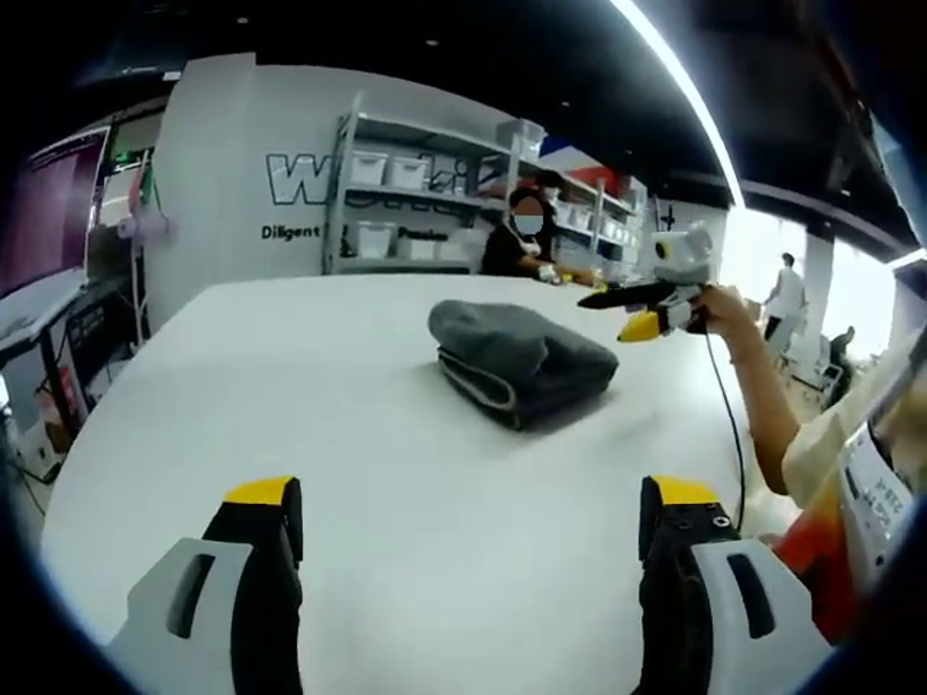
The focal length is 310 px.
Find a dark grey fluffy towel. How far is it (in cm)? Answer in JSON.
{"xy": [516, 362], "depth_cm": 27.0}
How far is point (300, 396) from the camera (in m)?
0.274
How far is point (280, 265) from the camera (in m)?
2.206
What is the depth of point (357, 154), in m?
1.733
